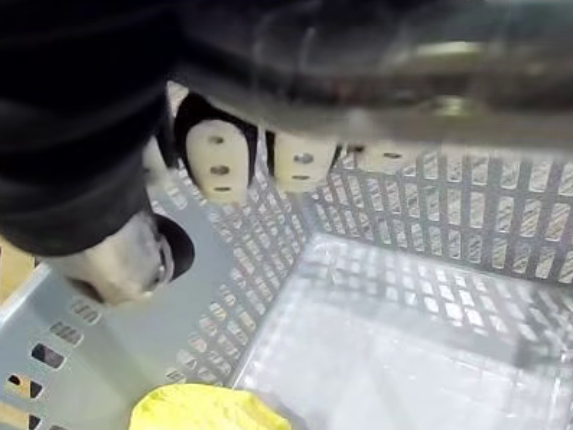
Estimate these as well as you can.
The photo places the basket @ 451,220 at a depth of 13.0 in.
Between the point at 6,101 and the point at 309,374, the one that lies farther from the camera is the point at 309,374.
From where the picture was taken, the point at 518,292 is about 13.3 in away.
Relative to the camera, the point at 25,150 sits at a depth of 2.3 in.
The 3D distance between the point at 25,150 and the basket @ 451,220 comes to 12.3 in.
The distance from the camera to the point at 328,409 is 12.7 in.
